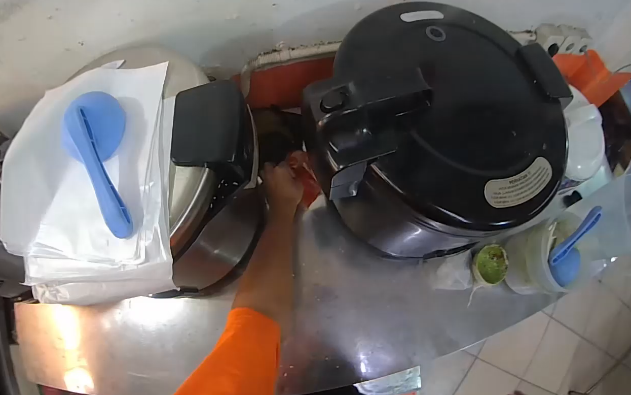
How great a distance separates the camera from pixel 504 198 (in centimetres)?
32.1

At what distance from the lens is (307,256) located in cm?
66.2

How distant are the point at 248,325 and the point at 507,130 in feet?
1.332

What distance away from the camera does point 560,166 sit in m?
0.337

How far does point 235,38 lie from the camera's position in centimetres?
49.9

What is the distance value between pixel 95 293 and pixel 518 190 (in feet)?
1.719

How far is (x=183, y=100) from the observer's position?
13.48 inches

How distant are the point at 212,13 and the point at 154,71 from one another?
0.536ft

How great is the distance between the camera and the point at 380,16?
400mm

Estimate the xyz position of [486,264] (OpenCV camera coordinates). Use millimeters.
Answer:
(388, 155, 620)

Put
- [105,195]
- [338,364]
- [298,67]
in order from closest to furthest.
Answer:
[105,195]
[338,364]
[298,67]

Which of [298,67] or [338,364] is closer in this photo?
[338,364]

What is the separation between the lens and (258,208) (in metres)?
0.642

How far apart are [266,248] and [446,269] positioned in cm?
38.1

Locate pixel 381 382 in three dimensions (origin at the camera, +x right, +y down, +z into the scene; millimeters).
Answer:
(292, 809, 1168)

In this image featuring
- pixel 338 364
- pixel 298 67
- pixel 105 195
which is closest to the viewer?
pixel 105 195

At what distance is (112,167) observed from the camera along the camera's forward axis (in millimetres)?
326

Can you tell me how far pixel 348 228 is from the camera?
0.658 m

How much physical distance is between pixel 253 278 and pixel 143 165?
0.221m

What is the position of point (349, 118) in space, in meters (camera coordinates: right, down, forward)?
(0.037, -0.084, 0.326)

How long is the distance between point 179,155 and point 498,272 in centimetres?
66.5

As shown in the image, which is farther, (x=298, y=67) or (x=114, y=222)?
(x=298, y=67)
